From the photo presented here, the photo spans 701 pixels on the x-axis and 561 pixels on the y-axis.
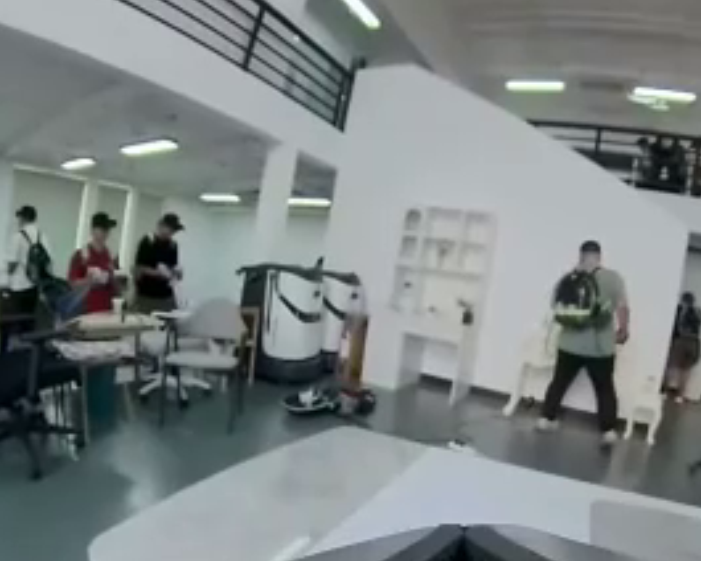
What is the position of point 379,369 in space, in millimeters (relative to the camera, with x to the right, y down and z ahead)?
(254, 820, 3662)

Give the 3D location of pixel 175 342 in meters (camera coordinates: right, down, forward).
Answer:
(-1.083, 0.360, 2.457)

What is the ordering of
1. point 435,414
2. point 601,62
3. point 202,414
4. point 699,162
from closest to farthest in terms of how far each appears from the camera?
point 202,414
point 435,414
point 699,162
point 601,62

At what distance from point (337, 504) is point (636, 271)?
11.249 feet

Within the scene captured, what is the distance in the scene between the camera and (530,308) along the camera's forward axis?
3.332m

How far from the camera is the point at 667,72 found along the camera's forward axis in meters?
5.022

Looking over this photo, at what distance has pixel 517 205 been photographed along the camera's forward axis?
11.368 ft

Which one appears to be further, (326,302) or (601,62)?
(601,62)

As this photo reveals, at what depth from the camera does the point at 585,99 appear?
630.7 centimetres

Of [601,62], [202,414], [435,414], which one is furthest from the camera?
[601,62]

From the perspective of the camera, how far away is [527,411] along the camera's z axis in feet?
10.518

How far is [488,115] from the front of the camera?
3.667m

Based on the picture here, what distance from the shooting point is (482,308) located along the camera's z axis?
355.1 centimetres

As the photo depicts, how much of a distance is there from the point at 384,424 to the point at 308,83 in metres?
3.970

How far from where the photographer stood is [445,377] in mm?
3836

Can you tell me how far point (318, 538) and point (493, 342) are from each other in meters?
3.318

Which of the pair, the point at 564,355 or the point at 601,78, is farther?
the point at 601,78

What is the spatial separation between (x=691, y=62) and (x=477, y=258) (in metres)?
5.313

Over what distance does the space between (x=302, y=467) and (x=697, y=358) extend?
17.666 ft

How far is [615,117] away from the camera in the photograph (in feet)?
20.268

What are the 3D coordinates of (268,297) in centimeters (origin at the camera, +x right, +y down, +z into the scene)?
(-67.7, 13.5, 336.7)

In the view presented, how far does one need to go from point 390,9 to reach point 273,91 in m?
2.476

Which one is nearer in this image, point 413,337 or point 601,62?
point 413,337
